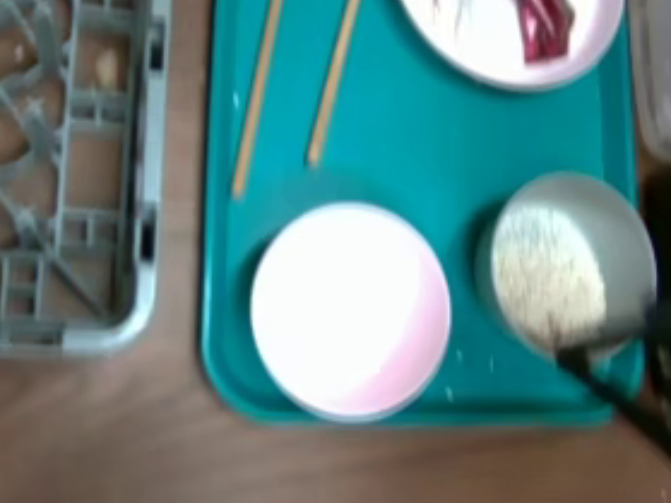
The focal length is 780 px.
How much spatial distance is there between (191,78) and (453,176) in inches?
7.35

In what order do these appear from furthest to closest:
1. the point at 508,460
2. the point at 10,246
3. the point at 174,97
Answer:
the point at 508,460 > the point at 174,97 > the point at 10,246

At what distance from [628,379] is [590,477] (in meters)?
0.071

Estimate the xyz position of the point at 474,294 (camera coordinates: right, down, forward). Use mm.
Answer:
(92, 28, 527)

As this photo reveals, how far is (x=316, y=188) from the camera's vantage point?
50.2 centimetres

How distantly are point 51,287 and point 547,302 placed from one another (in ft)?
1.027

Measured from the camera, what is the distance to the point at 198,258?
0.478 m

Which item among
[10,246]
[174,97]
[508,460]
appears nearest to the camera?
[10,246]

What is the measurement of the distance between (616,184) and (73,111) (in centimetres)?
37.5

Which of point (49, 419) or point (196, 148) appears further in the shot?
point (196, 148)

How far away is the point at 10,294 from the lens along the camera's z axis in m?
0.434

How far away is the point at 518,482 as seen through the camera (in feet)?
1.731

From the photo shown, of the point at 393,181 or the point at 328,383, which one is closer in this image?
the point at 328,383

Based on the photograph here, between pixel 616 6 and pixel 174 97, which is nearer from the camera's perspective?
pixel 174 97

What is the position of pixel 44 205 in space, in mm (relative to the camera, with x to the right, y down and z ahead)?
(-169, -27, 446)

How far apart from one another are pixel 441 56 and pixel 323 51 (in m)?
0.084

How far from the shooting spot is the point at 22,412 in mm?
440

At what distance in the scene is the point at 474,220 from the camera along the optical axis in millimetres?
534

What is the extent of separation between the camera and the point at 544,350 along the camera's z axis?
0.509 metres

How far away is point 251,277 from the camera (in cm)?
48.3

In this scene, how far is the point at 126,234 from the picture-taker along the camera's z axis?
44.6 centimetres

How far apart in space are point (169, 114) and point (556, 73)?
0.887 ft

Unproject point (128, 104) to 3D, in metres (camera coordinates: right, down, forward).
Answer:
(-0.124, -0.088, 0.457)
